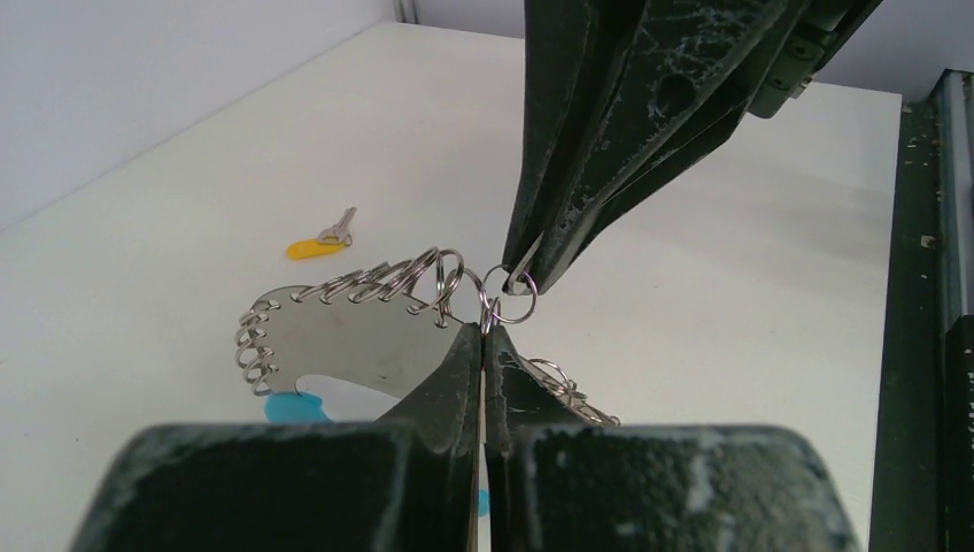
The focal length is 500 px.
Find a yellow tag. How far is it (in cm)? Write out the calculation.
Pixel: (302, 250)
Endpoints: (286, 252), (337, 243)
Size in pixels = √((337 - 286)² + (252 - 243)²) = 52 px
True size ≈ 4.2 cm
Depth = focal length × true size / size in pixels = 500 × 4.2 / 52 = 40.4 cm
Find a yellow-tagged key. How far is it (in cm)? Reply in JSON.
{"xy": [333, 240], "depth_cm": 40.6}
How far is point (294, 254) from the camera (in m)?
0.40
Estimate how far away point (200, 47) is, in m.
0.55
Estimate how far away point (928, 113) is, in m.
0.49
